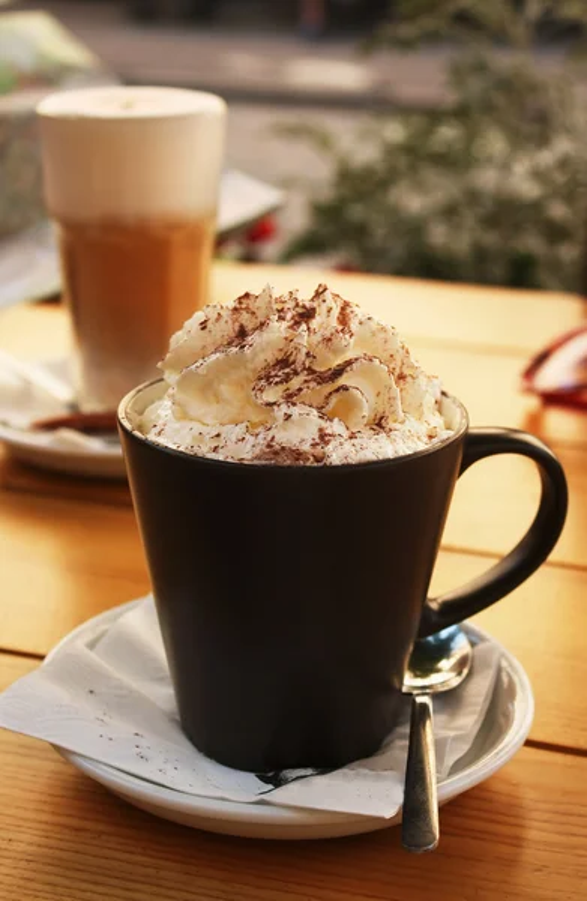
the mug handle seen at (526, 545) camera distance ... 57.5 cm
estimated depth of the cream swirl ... 53.6 cm
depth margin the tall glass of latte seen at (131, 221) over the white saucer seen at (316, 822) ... 34.7 cm
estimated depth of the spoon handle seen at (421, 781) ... 51.6 cm
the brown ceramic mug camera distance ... 51.7 cm
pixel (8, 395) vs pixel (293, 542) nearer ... pixel (293, 542)
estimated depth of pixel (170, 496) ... 52.2 cm
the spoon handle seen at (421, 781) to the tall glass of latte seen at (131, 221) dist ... 39.9 cm
